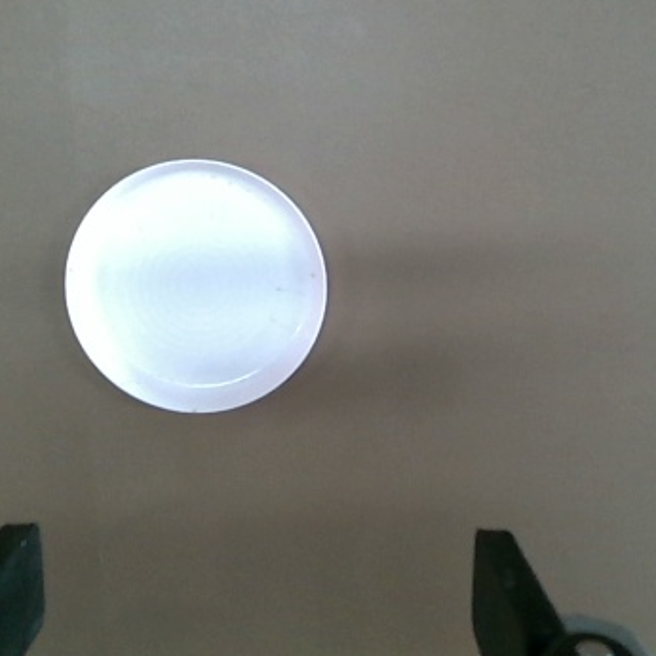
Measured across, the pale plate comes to 187 mm.
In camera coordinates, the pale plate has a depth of 541 mm.
